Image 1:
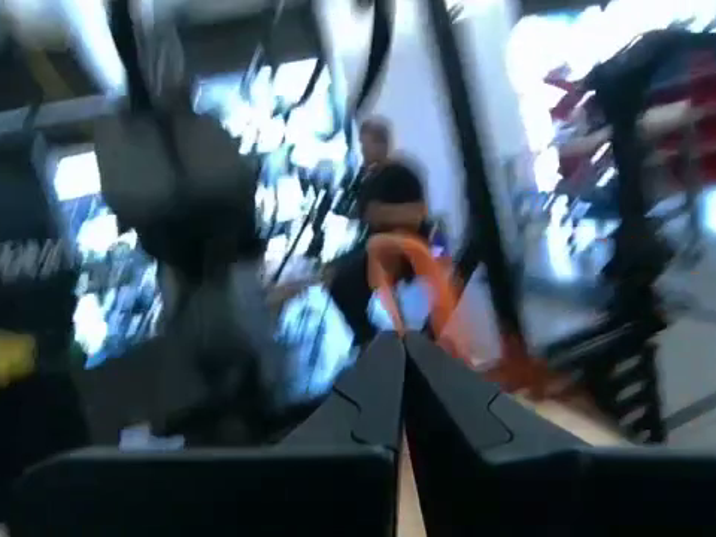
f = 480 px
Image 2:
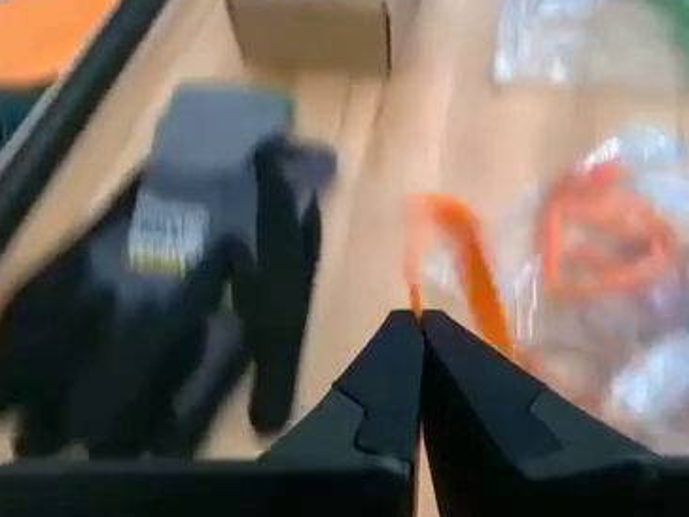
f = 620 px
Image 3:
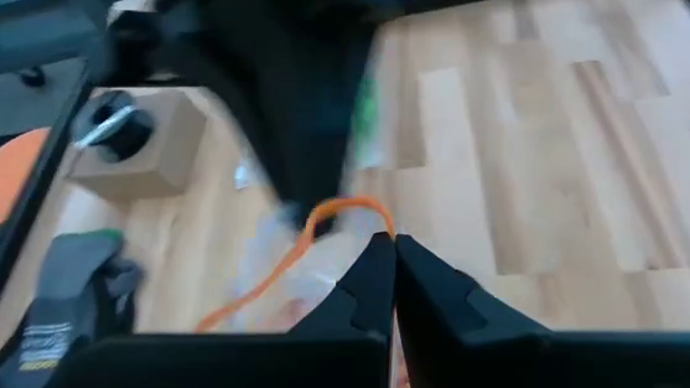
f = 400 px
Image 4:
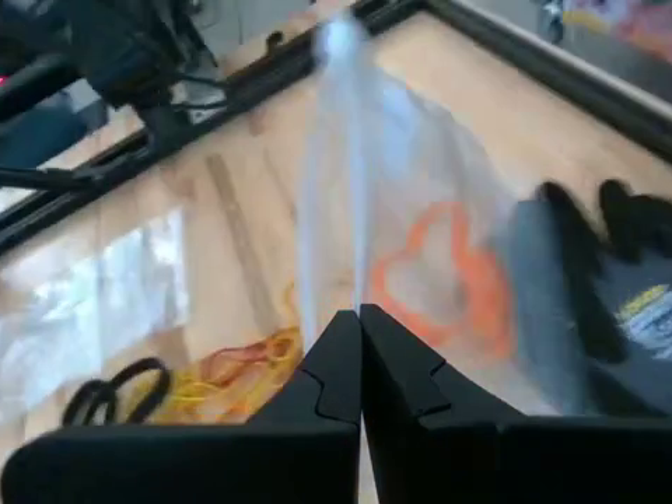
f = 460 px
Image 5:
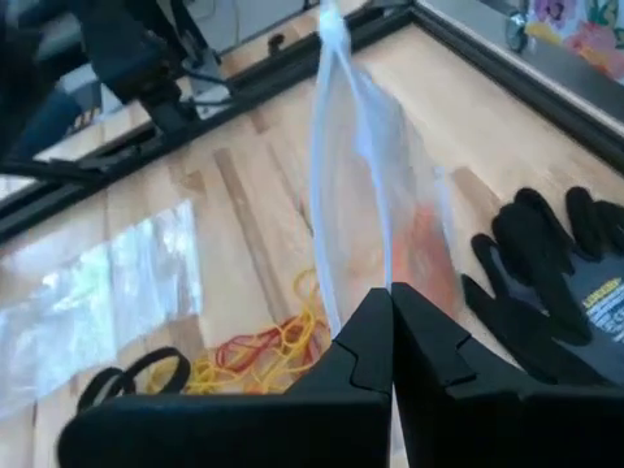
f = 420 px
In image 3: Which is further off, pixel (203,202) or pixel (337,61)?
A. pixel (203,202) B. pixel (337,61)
A
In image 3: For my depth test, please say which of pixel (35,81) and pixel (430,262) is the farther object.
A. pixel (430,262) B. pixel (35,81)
B
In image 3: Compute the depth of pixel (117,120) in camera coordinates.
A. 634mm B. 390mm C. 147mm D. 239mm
B
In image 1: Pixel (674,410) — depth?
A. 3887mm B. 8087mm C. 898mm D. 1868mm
D
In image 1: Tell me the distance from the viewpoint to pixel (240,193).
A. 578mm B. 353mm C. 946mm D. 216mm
D
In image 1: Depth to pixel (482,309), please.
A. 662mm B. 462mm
A
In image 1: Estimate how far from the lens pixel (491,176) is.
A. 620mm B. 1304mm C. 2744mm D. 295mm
A
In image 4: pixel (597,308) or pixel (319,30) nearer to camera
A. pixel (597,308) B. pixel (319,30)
A
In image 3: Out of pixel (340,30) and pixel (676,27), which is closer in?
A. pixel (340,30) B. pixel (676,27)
A
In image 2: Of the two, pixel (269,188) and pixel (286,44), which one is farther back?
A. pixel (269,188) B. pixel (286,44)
B
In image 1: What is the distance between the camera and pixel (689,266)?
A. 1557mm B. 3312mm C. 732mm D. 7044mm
B
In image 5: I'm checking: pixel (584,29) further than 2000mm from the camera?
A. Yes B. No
B
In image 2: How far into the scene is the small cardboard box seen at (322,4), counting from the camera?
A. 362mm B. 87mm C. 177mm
A
